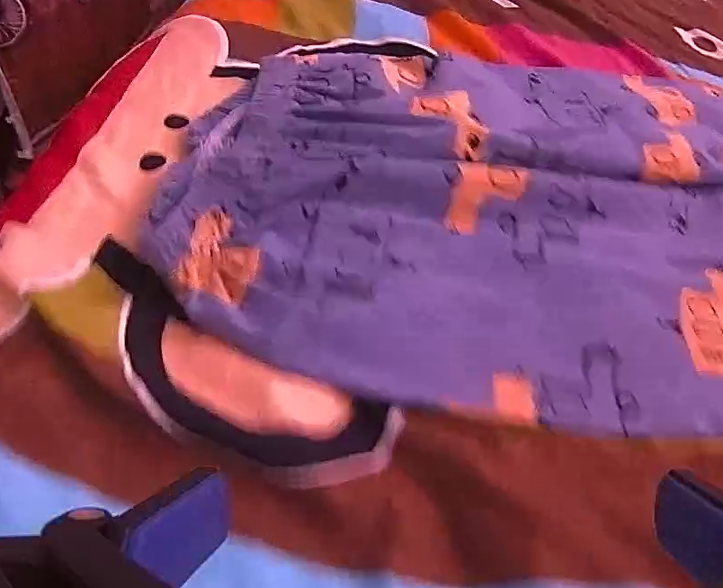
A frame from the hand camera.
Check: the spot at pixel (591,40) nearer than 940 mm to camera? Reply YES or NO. YES
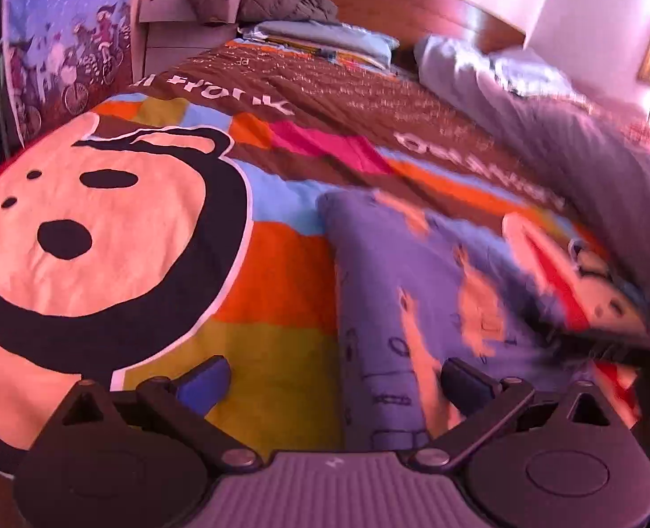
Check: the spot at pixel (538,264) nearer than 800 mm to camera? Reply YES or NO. YES
